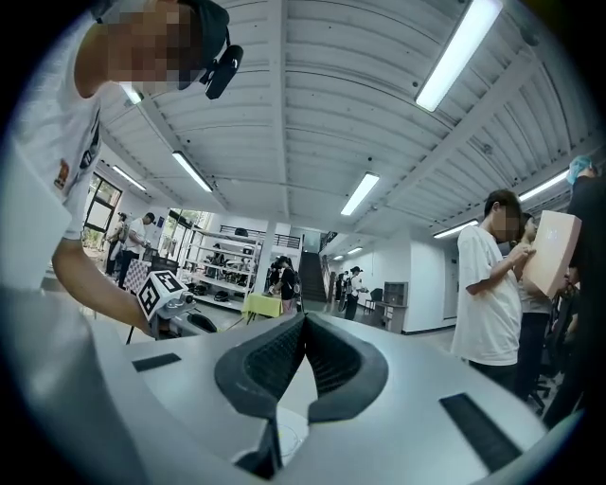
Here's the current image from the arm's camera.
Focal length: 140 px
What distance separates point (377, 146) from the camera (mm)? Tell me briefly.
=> Point (377, 146) is at a depth of 1608 mm.
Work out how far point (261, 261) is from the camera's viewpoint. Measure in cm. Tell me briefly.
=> From the lens, point (261, 261) is about 370.2 cm away.
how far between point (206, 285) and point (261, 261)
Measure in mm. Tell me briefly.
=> Going straight from point (206, 285) to point (261, 261) covers 1688 mm.
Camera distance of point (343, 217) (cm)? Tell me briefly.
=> Point (343, 217) sits 378.1 cm from the camera.
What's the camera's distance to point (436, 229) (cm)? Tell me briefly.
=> Along the camera's viewing axis, point (436, 229) is 311.5 cm out.
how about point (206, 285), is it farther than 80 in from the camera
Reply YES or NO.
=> YES
